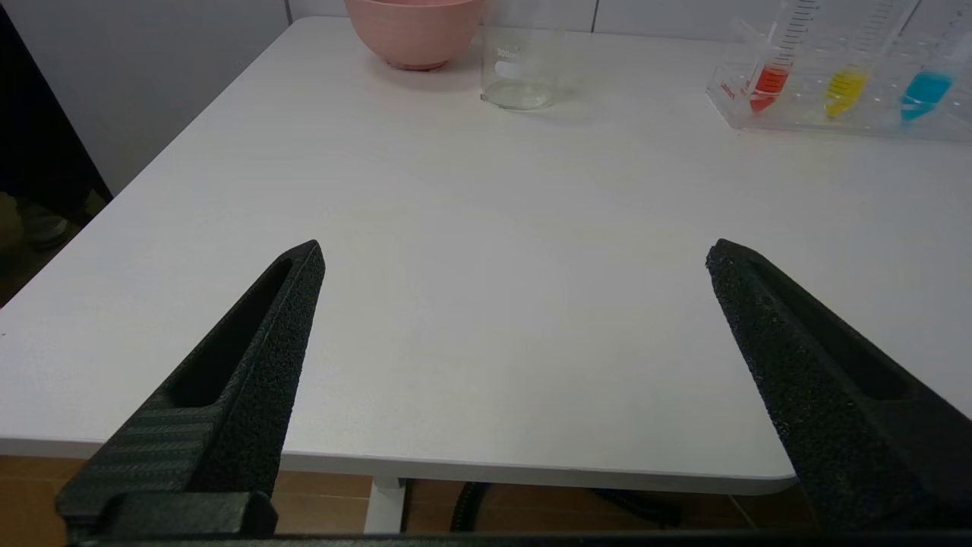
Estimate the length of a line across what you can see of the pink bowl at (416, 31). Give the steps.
Physical span: about 11.8 cm
Edges: (358, 34), (473, 34)
Span in the image = 473 - 358 = 115 px
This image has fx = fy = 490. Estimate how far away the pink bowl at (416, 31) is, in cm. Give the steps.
Depth = focal length * physical span / span in the image = 490 * 11.8 / 115 = 50.3 cm
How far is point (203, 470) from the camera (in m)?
0.07
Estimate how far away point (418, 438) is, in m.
0.23
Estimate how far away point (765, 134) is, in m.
0.45
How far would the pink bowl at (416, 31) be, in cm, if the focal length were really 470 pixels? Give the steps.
Depth = focal length * physical span / span in the image = 470 * 11.8 / 115 = 48.2 cm
